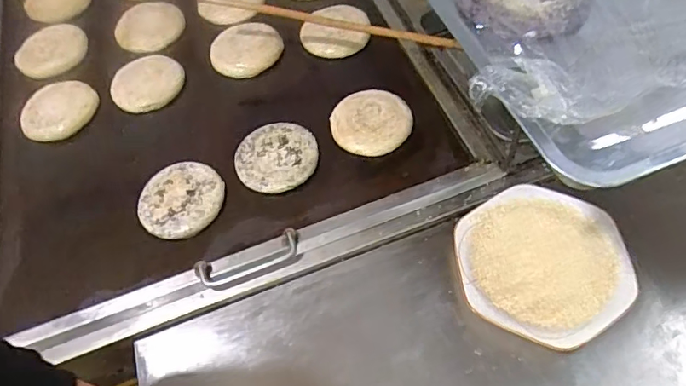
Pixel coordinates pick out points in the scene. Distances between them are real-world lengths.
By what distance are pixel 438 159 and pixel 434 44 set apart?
23.9 cm

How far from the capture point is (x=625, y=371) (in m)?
0.59

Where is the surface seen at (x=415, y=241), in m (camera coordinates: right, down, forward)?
(0.100, 0.067, 0.721)

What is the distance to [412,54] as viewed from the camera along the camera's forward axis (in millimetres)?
903

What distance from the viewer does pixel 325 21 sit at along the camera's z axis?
3.163 ft

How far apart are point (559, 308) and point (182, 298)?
473 millimetres

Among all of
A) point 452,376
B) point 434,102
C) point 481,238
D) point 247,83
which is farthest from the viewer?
point 247,83

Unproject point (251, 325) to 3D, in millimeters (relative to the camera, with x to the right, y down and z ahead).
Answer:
(-117, 170, 676)

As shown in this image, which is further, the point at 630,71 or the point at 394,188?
the point at 394,188

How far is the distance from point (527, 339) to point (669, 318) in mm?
175

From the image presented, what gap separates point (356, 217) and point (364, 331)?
0.16 metres

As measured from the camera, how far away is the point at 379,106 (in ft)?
2.82

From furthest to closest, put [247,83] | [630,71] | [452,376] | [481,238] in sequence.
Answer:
[247,83] > [481,238] > [452,376] > [630,71]

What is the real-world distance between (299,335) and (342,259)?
11.7 cm

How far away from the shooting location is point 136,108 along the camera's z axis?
2.995 ft

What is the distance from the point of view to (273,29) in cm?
104.7

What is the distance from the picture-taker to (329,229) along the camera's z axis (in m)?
0.72

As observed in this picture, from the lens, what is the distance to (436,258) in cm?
69.9

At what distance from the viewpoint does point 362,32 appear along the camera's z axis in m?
0.94

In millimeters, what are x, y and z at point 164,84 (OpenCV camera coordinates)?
(-322, -196, 945)

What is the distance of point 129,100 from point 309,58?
0.34 meters

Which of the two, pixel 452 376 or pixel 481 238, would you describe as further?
pixel 481 238
